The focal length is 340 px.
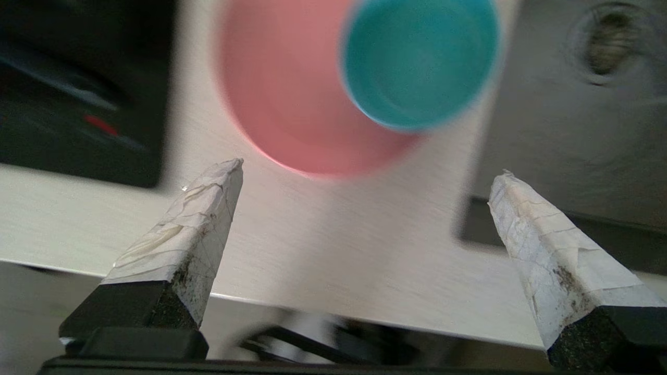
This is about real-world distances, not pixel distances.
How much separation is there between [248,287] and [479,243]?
0.236 meters

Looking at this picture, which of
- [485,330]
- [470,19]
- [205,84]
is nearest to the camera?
[470,19]

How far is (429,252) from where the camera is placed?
33.9 centimetres

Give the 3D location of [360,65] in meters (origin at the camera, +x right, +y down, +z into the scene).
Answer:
(0.020, -0.093, 0.254)

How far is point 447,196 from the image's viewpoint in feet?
1.067

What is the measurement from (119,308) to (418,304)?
1.079 feet

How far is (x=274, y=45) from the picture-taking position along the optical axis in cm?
28.3

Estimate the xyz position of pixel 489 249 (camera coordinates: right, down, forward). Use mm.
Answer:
(157, 60, 343)

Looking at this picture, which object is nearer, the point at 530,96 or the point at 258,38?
the point at 258,38

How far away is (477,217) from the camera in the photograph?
338mm

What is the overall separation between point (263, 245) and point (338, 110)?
0.484 ft

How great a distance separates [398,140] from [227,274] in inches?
8.26

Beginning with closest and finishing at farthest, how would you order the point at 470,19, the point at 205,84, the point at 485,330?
the point at 470,19 → the point at 205,84 → the point at 485,330

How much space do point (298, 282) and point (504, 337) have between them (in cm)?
23.3

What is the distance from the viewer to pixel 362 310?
35.1 cm

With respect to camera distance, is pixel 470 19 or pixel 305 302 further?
pixel 305 302

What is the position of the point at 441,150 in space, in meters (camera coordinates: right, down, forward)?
(0.100, -0.037, 0.315)

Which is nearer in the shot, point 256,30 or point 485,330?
point 256,30

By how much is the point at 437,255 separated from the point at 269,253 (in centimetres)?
16.7

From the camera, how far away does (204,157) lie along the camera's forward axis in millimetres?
314

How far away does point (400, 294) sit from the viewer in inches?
13.74

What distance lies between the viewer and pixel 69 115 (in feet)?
0.972

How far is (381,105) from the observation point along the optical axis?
0.254m
